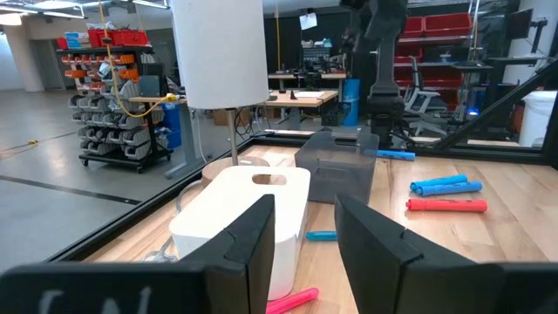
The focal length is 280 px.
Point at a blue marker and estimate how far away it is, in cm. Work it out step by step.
Location: (467, 187)
Endpoints: (416, 191), (481, 186)
Span in the image = sqrt((481 - 416)**2 + (191 - 186)**2) = 65 px
Real span ~ 12.4 cm
Depth = focal length * real span / span in the image = 280 * 12.4 / 65 = 53.4 cm
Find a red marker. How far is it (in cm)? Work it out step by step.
Location: (450, 205)
Endpoints: (405, 204), (486, 206)
Span in the image = sqrt((486 - 405)**2 + (206 - 204)**2) = 81 px
Real span ~ 12.3 cm
Depth = focal length * real span / span in the image = 280 * 12.3 / 81 = 42.5 cm
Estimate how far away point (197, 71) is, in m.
0.474
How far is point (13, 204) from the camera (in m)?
2.395
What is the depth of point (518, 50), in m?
3.489
